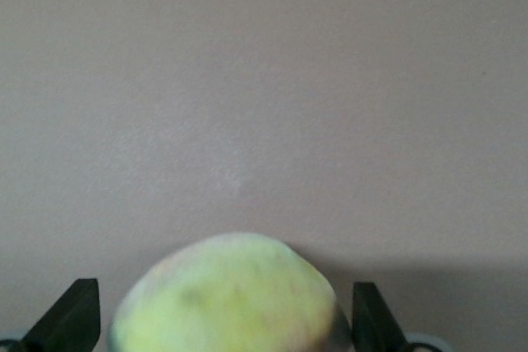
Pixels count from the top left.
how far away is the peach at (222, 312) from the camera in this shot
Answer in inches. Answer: Looks like 5 inches.
